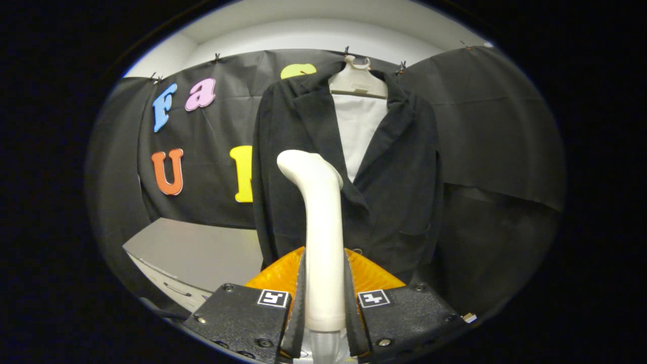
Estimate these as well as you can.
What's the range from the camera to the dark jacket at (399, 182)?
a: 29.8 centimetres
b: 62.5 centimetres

a

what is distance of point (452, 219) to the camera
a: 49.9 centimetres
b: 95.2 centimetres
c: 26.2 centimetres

a

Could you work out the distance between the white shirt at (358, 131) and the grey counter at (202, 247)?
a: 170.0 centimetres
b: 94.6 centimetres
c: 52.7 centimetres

c

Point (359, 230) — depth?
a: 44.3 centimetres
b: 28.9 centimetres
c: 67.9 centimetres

b

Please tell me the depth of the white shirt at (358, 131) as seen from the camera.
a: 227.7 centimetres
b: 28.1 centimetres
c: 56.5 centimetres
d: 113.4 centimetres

b

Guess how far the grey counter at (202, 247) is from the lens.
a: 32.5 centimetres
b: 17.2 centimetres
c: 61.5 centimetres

a

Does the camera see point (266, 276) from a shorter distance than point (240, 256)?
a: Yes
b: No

a

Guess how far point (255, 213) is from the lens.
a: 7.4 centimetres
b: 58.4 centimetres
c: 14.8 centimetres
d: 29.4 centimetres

d

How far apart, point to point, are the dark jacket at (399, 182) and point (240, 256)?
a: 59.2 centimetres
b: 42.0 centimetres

b

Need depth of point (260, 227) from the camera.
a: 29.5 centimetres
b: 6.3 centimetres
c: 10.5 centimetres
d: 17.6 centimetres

a

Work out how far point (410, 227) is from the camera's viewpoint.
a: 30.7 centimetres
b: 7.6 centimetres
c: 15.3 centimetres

a

